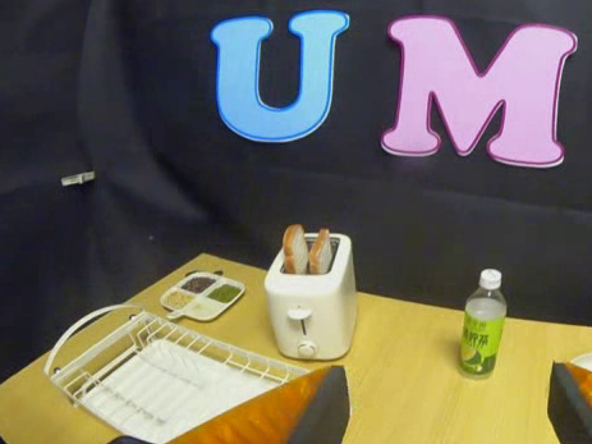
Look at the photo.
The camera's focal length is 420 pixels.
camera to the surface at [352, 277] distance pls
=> 74.8 cm
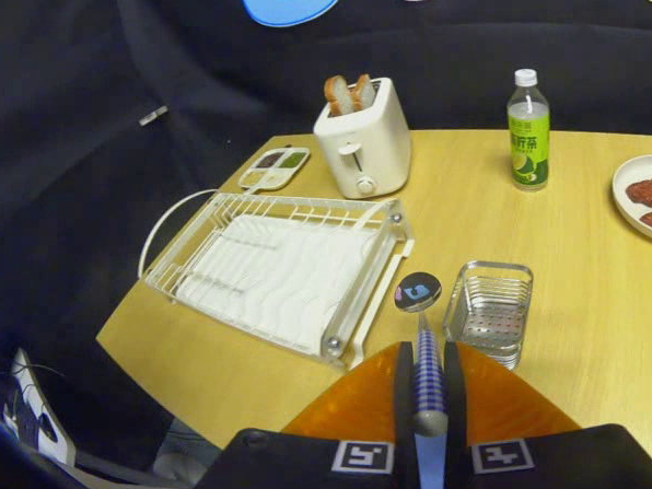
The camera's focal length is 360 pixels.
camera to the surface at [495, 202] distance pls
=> 48.9 cm
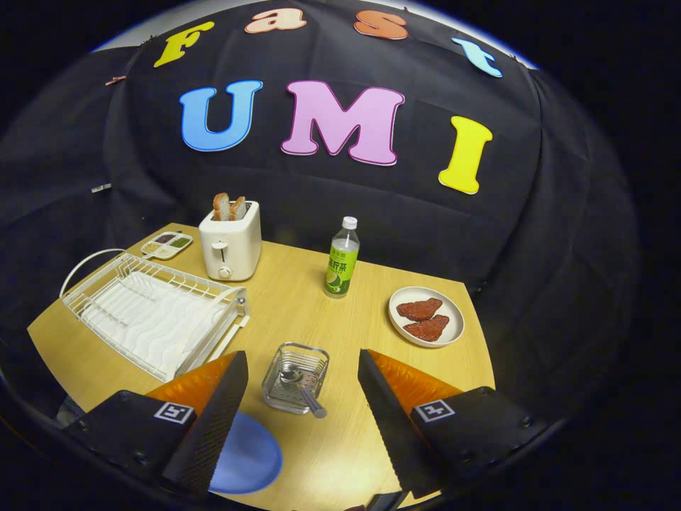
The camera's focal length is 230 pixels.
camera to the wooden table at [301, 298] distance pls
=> 51.2 cm
